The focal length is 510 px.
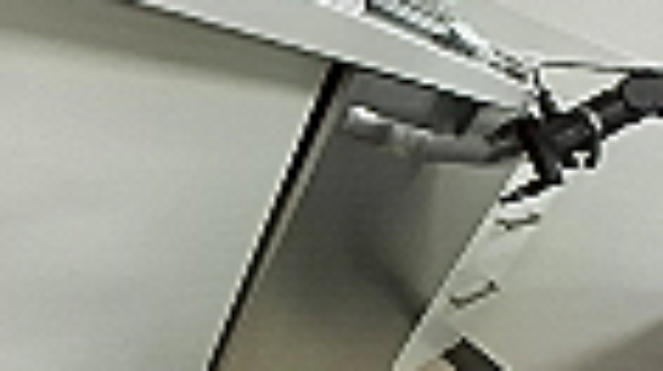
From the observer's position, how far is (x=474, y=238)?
108.8 centimetres

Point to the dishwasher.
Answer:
(351, 300)

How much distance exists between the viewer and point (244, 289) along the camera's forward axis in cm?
59.6

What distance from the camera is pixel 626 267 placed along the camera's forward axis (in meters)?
1.312

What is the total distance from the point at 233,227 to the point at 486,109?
0.401 m

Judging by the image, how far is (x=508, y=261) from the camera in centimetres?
143.0

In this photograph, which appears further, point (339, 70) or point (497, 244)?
point (497, 244)

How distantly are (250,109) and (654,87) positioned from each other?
23.47 inches

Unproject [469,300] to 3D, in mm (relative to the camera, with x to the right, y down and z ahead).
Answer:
(355, 297, 1292)

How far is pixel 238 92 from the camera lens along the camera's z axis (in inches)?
16.95

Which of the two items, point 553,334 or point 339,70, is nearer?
point 339,70

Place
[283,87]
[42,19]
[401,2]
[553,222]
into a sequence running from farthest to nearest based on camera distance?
[553,222] > [401,2] > [283,87] > [42,19]

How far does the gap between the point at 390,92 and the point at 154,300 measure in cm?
31.9

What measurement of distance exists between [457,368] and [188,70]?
1485mm

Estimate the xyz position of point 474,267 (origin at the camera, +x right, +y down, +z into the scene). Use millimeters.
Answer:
(346, 197, 1214)

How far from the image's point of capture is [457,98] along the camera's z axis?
0.645m

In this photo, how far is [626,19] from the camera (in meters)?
1.313

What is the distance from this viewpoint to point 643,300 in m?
1.295
